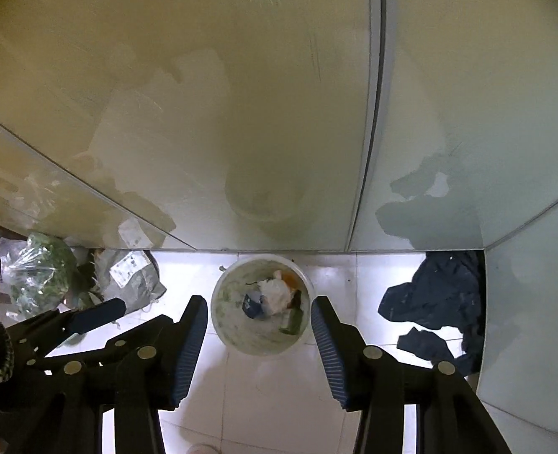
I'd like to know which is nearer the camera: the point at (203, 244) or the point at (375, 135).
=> Closer: the point at (375, 135)
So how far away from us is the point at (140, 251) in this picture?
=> Somewhere near 62.6 cm.
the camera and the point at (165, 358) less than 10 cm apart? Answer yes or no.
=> Yes.
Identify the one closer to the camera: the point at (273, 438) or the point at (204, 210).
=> The closer one is the point at (204, 210).
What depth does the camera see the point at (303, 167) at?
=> 21.6 cm from the camera.
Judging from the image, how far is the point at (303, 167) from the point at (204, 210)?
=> Best guess: 16.7 cm.
